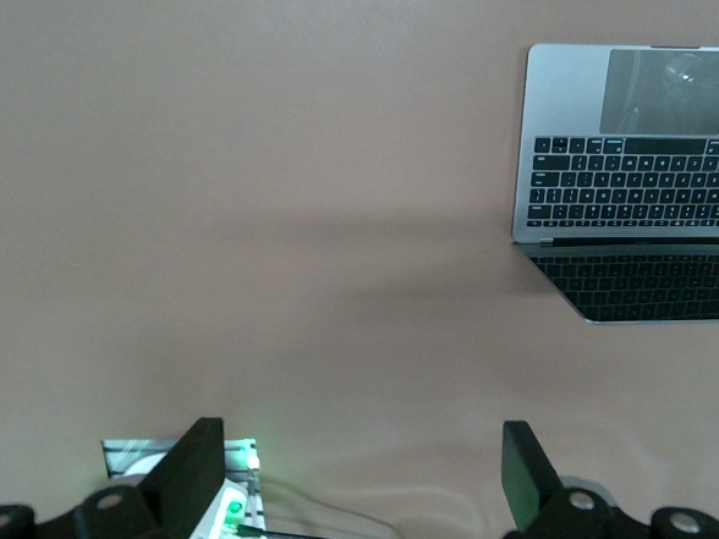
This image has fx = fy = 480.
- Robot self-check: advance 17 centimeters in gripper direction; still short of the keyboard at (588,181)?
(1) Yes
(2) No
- 1
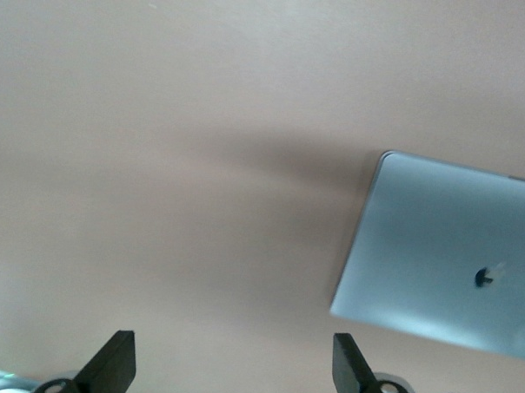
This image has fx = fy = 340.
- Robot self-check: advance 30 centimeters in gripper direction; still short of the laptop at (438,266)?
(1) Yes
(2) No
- 2
